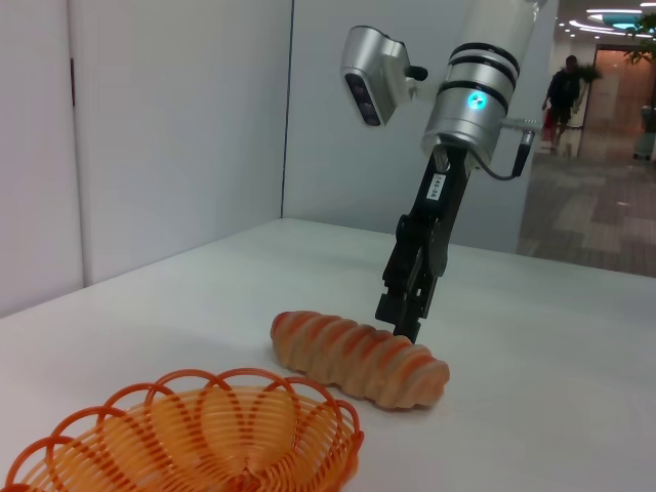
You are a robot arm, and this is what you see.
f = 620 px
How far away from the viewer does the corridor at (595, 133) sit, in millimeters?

3007 mm.

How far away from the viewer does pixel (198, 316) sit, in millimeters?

540 mm.

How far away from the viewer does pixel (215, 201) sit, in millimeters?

748 mm.

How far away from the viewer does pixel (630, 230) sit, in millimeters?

2391 mm.

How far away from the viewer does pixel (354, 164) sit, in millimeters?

847 mm.

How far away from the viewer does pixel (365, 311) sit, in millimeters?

575 mm.

